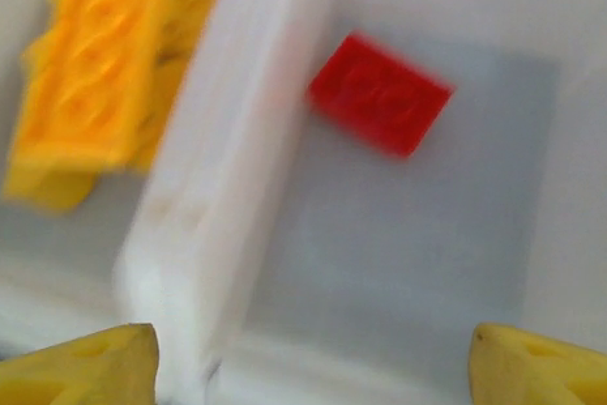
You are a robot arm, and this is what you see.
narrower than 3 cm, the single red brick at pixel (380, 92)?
no
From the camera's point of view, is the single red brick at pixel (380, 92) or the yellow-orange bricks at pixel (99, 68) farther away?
the single red brick
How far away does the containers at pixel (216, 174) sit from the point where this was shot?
5.3 in
